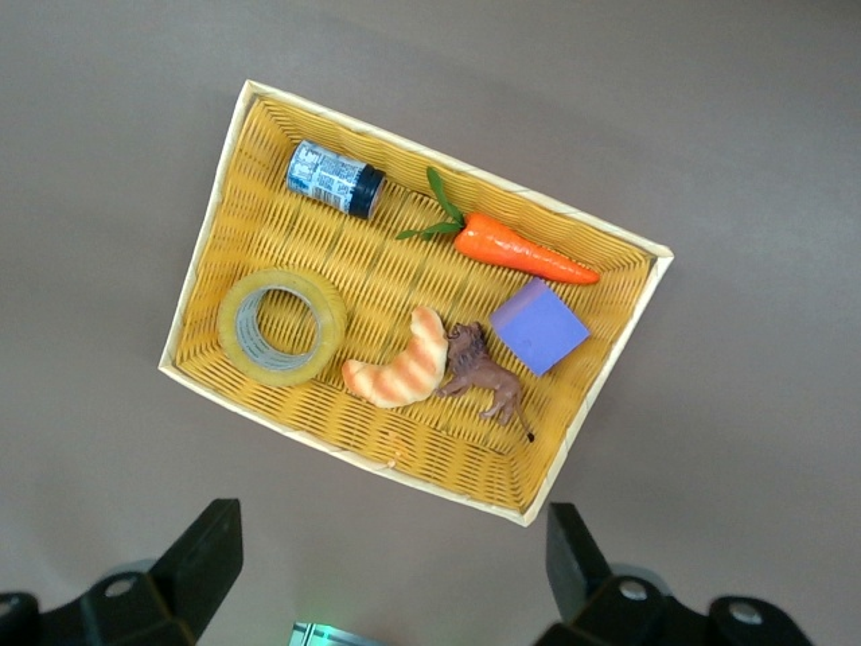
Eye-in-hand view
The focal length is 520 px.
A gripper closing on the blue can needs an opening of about 4.2 cm.
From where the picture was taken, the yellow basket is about 52.9 cm away.
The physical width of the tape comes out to 11.8 cm.
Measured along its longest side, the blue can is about 8.2 cm.
